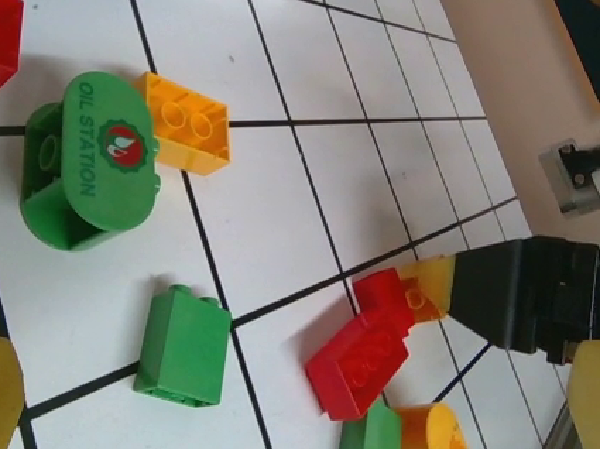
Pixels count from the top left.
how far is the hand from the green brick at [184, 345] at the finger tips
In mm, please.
The green brick at [184, 345] is 137 mm away.
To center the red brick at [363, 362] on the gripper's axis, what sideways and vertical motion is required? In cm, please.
It's 3.7 cm right and 14.8 cm down in the gripper's frame.
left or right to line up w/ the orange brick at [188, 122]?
Pretty sure it's left.
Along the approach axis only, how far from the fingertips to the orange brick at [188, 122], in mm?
167 mm in the pointing direction.
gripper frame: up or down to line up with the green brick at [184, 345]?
It's down in the gripper's frame.
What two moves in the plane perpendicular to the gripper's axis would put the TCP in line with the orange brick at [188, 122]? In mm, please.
It's 47 mm left and 24 mm down.
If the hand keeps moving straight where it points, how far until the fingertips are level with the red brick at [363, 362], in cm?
Looks like 14.4 cm.
